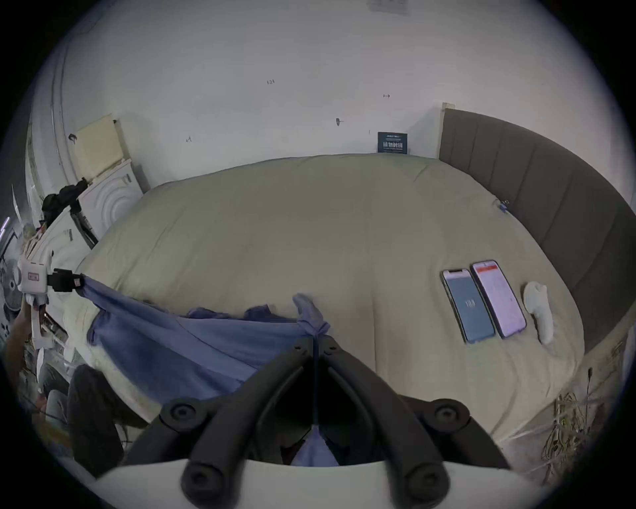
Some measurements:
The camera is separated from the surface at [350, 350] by 23.2 cm.
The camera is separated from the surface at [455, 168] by 63.8 cm.
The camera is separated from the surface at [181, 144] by 92.0 cm.
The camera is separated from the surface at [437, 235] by 36.6 cm.
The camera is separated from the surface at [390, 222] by 41.5 cm.
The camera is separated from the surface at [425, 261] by 32.2 cm.
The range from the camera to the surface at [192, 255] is 40.0 cm.
